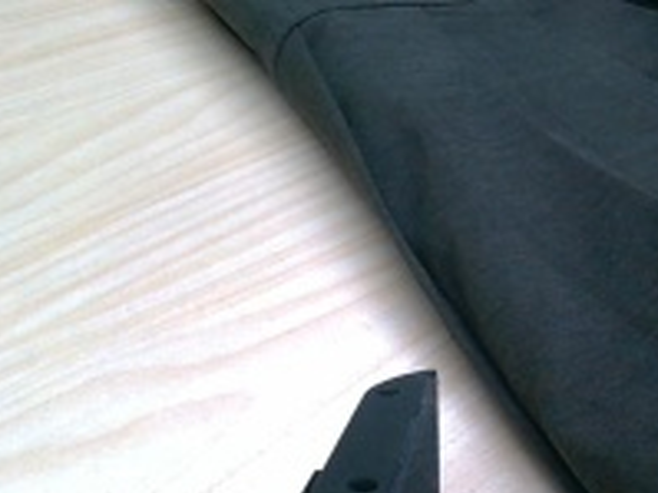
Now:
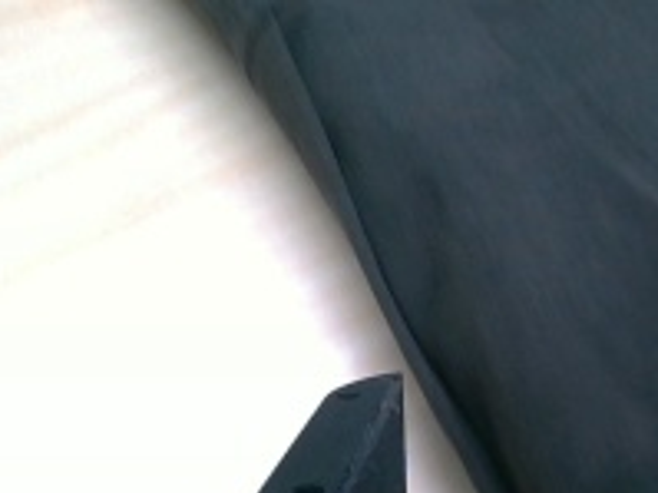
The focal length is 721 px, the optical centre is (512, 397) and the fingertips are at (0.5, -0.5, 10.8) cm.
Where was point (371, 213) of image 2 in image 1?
[377, 164]
